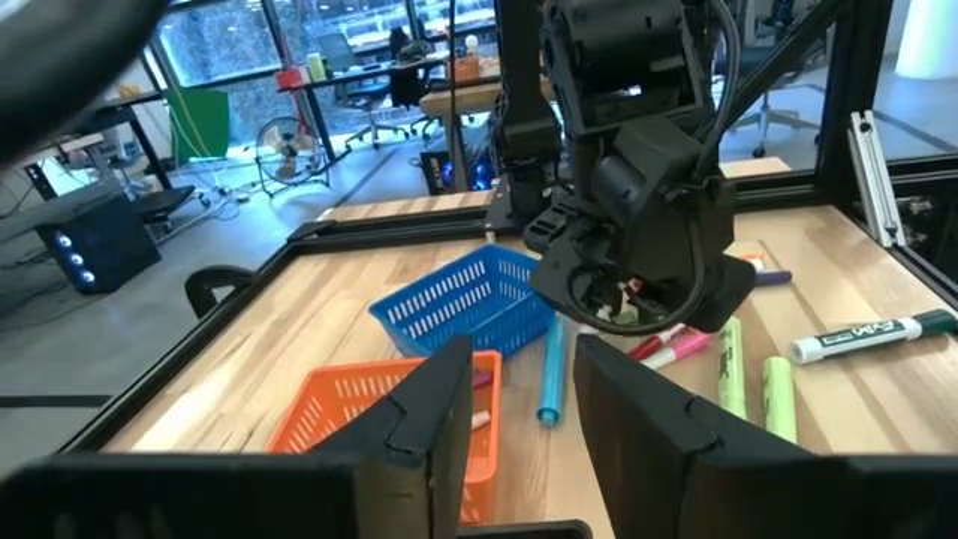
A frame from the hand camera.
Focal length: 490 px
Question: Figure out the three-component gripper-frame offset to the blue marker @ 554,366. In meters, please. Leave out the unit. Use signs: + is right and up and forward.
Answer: 0.049, -0.153, 0.256

